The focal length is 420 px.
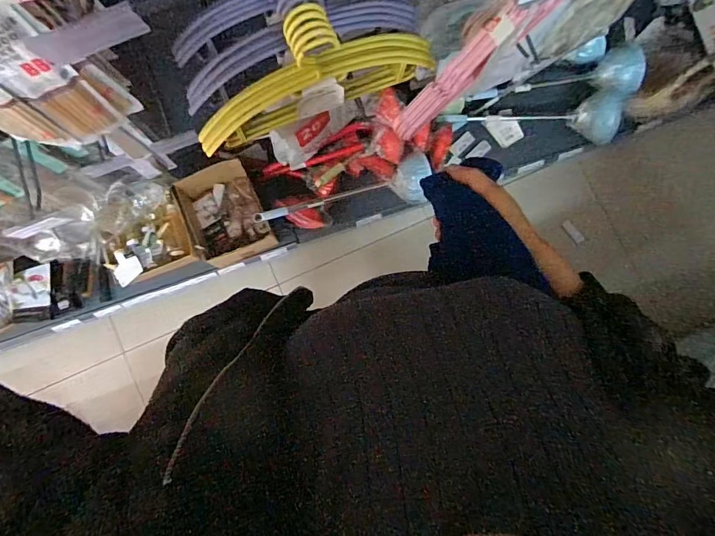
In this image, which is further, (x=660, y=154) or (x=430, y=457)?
(x=660, y=154)

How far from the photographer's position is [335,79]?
627 millimetres

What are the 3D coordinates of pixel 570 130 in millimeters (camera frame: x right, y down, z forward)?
(697, -453, 1431)

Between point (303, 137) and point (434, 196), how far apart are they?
712mm

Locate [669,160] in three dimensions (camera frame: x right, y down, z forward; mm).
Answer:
(1018, -352, 1440)

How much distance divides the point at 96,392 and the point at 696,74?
2.05 metres

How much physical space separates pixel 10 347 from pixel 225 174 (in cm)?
84.9

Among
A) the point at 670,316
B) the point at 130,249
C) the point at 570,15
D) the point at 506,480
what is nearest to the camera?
the point at 506,480

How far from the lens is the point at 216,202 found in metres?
1.32

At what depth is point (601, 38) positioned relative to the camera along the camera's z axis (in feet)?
4.27

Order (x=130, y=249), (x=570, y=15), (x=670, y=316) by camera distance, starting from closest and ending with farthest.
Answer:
(x=570, y=15) < (x=130, y=249) < (x=670, y=316)

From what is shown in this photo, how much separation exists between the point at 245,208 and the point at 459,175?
96.9 centimetres

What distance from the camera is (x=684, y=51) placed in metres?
1.48

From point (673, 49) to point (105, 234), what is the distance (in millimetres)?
1966

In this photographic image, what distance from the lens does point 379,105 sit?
1.15 meters

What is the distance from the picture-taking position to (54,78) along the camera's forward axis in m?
0.53

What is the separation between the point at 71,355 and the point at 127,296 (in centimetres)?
33.0

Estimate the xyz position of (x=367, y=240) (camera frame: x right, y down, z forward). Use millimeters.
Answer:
(31, -94, 1434)

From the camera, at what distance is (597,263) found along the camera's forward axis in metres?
1.56

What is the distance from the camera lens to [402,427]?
44.4cm

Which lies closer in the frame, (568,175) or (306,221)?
(306,221)

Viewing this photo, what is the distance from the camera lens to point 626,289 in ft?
5.05

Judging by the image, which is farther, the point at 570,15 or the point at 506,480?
the point at 570,15
